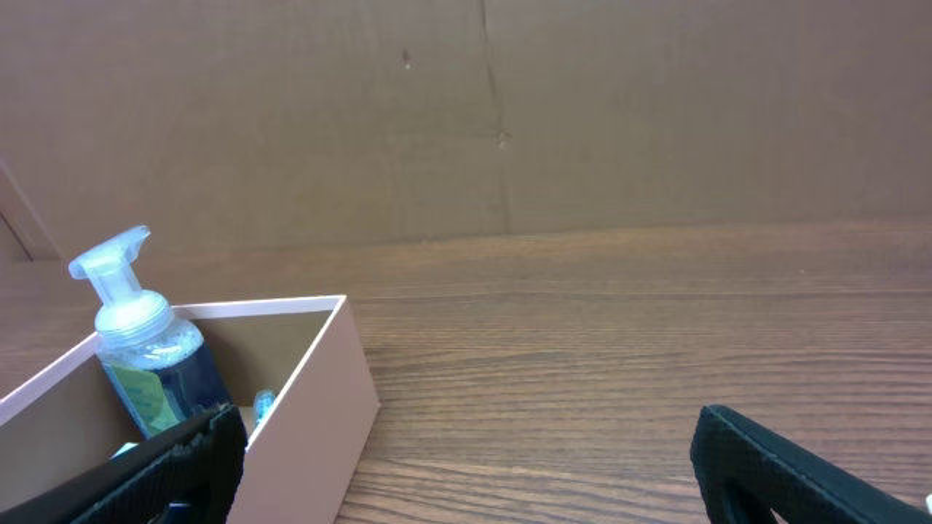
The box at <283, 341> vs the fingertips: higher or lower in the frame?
higher
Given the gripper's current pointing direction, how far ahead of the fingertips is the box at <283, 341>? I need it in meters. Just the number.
0.227
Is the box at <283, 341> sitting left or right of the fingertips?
left
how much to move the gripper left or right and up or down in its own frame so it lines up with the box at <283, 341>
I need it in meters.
0.137 to the left, then 0.133 down
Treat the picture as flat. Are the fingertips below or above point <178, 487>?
above
